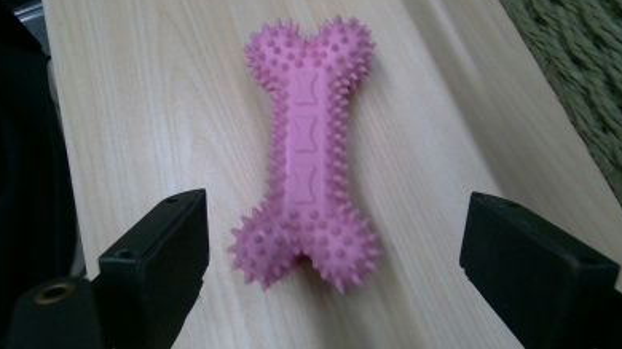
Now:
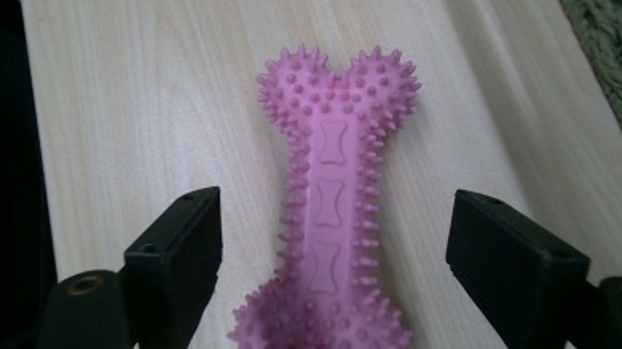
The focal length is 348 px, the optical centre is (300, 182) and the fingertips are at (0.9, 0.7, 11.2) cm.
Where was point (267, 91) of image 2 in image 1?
[252, 55]
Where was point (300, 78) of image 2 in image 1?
[278, 42]
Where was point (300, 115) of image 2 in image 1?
[279, 71]
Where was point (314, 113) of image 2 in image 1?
[290, 68]
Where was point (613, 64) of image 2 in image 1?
[529, 21]
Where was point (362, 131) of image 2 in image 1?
[329, 79]
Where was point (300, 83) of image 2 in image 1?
[278, 45]
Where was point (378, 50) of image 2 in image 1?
[339, 18]
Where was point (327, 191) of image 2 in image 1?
[303, 125]
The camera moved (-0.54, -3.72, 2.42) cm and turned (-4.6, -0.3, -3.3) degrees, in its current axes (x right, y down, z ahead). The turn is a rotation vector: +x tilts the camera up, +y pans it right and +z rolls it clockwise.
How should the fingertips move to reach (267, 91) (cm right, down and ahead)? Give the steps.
In image 1: (252, 55)
Lens distortion: small
Without the rotation = (252, 55) rotated by (4.6, 0.3, 3.3) degrees = (261, 20)
Shift in y = 20 - 91 = -71 px
Pixels from centre = 20 - 182 = -162 px
Depth = (focal length * move down - pixels from centre * move ahead) / shift = (348 * (-3.72) - (-162) * 2.42) / (-71) = (-1294.56 - (-392.04)) / (-71) = -902.52 / (-71) = 12.7 cm
Right of the camera = (x - centre x) * depth / focal length = (267 - 300) * 12.7 / 348 = -1.2 cm
Down from the camera = (y - centre y) * depth / focal length = (91 - 182) * 12.7 / 348 = -3.3 cm
From the fingertips = (right, down, depth) - fingertips = (-1.2, -3.3, 12.7) - (0.9, 0.7, 11.2) = (-2.1, -4.0, 1.5) cm
Between the fingers? no
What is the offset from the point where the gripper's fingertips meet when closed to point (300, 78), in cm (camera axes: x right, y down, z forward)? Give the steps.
In image 1: (278, 42)
Lens distortion: small
Without the rotation = (278, 42) rotated by (4.6, 0.3, 3.3) degrees = (288, 7)
Shift in y = 7 - 78 = -71 px
Pixels from centre = 7 - 182 = -175 px
Depth = (focal length * move down - pixels from centre * move ahead) / shift = (348 * (-3.72) - (-175) * 2.42) / (-71) = (-1294.56 - (-423.5)) / (-71) = -871.06 / (-71) = 12.3 cm
Right of the camera = (x - centre x) * depth / focal length = (300 - 300) * 12.3 / 348 = 0.0 cm
Down from the camera = (y - centre y) * depth / focal length = (78 - 182) * 12.3 / 348 = -3.7 cm
From the fingertips = (right, down, depth) - fingertips = (0.0, -3.7, 12.3) - (0.9, 0.7, 11.2) = (-0.9, -4.4, 1.1) cm
Between the fingers? no
